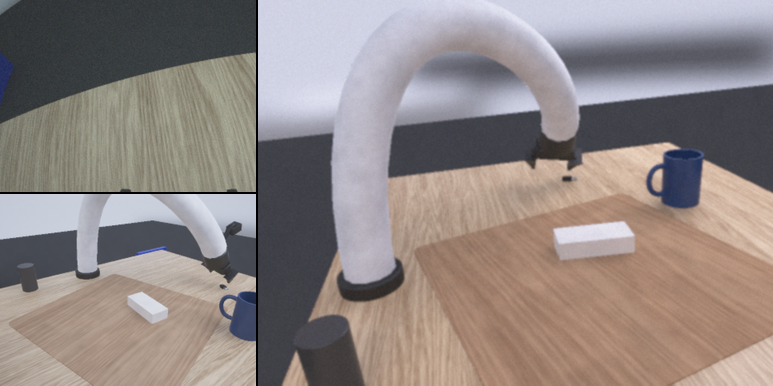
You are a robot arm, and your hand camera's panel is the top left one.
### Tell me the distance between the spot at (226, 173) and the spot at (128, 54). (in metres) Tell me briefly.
About 1.232 meters, straight-line.

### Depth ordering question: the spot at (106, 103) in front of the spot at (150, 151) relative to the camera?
No

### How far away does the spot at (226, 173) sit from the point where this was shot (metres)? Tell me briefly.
About 0.150 meters from the camera.

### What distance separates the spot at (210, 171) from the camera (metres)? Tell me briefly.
Roughly 0.156 meters from the viewpoint.

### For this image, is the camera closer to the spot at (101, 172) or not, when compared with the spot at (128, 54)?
Yes

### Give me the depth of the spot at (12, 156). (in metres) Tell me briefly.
About 0.260 meters.

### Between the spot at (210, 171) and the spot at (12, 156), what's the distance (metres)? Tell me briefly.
That's roughly 0.266 meters.

